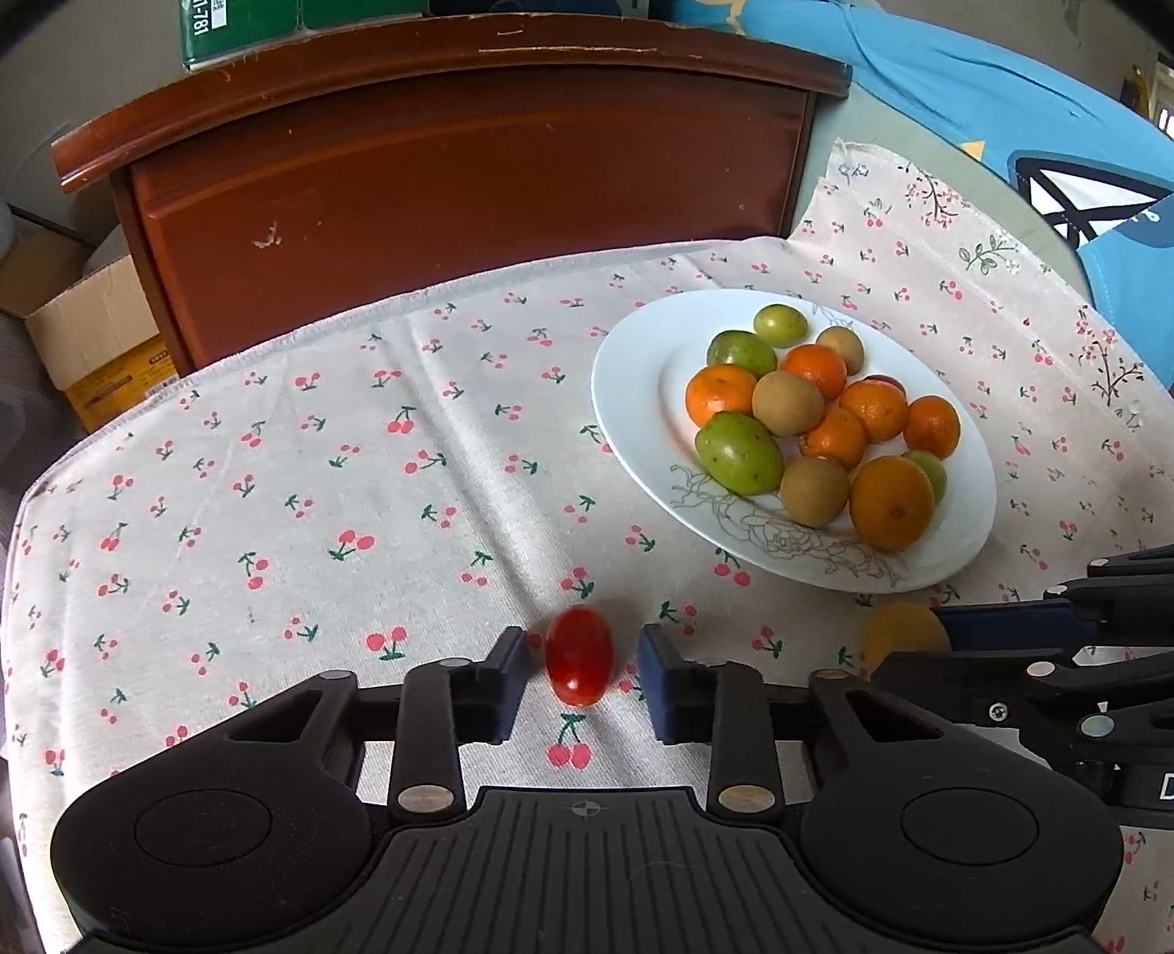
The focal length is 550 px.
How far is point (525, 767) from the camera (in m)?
0.146
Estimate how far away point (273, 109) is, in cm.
16.5
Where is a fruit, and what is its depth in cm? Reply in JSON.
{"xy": [890, 501], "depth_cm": 17.3}
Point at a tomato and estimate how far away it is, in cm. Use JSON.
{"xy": [580, 654], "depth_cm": 15.4}
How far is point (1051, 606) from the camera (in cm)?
11.0
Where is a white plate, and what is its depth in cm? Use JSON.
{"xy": [650, 356], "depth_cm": 25.9}
